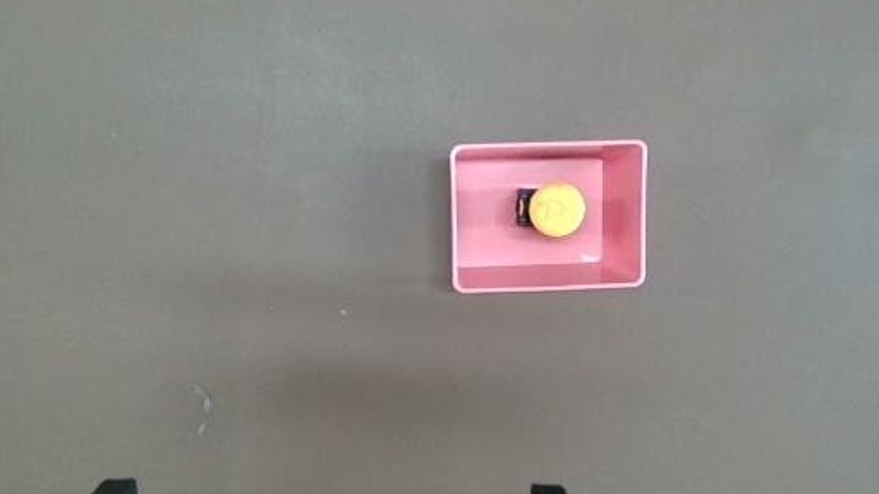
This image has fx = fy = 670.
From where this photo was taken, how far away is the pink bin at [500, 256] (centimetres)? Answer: 56.2 cm
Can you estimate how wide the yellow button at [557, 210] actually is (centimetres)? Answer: 3.9 cm
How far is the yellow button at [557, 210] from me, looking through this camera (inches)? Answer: 18.7 in
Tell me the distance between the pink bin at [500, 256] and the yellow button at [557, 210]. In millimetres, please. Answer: 96 mm
